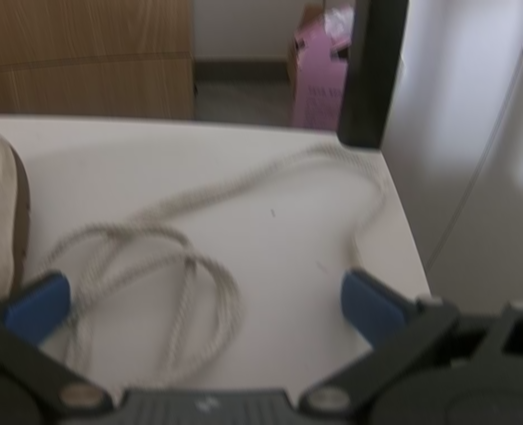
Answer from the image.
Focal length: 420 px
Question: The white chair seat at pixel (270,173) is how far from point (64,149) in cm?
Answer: 11.9

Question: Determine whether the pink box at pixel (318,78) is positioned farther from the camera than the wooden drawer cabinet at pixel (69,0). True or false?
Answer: true

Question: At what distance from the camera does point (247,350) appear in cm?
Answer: 14.6

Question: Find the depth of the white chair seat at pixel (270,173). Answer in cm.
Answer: 21.5

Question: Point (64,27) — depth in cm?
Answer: 52.6

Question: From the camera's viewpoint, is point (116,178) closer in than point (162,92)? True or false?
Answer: true

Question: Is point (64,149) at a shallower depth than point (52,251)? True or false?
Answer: false

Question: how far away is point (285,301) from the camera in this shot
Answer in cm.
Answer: 16.2

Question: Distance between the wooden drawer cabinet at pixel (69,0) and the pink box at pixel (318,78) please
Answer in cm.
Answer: 41.6

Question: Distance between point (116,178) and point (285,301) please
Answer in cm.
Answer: 10.8

